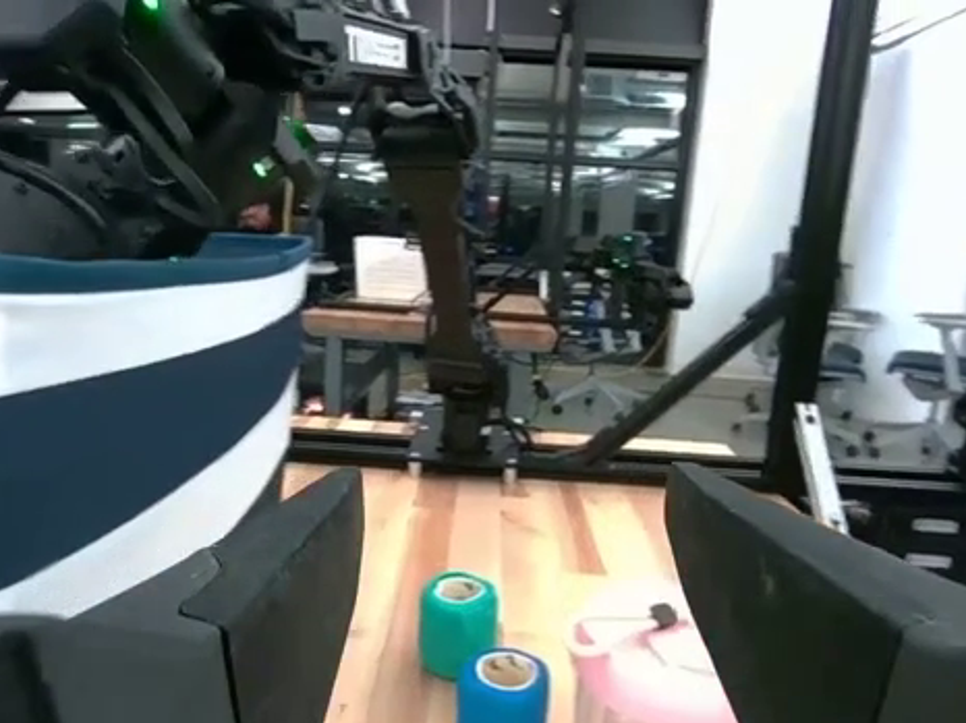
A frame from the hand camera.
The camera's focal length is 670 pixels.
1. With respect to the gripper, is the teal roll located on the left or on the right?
Looks like left.
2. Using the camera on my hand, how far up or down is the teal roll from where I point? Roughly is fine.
It's 22 cm down.
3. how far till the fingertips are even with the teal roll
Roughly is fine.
Roughly 24 cm ahead of the tips.
